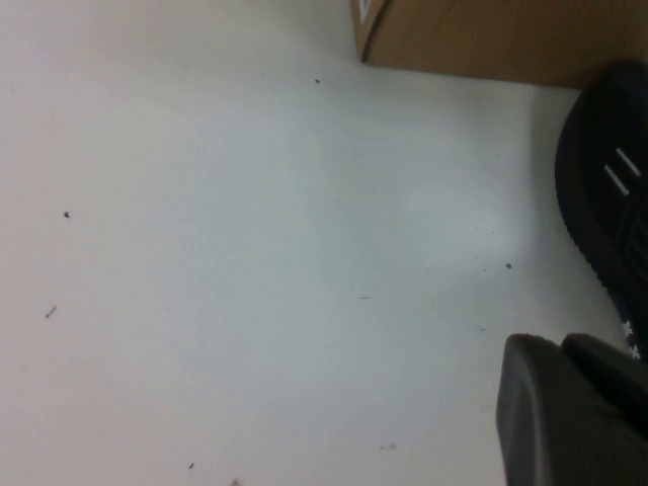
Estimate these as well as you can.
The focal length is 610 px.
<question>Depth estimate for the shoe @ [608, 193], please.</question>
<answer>0.346 m</answer>
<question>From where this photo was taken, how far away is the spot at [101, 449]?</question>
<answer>0.265 m</answer>
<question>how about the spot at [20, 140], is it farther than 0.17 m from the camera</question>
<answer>yes</answer>
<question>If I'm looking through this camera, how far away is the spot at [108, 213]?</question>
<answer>0.311 m</answer>
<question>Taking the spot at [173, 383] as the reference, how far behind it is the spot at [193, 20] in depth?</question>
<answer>0.089 m</answer>
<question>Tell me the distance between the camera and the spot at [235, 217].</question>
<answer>0.326 m</answer>
